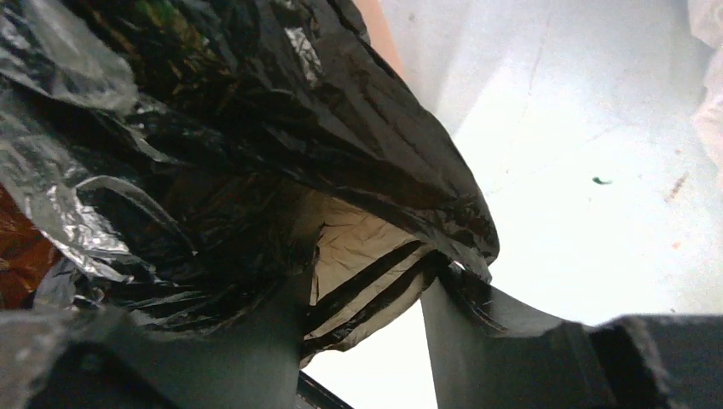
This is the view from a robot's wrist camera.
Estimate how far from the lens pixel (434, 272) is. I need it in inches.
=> about 4.5 in
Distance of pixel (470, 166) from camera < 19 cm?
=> no
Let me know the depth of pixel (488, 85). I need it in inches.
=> about 11.5 in
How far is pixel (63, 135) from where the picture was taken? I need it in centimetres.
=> about 8.3 cm
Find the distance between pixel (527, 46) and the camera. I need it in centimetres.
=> about 28.6 cm
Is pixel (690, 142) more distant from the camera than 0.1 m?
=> yes
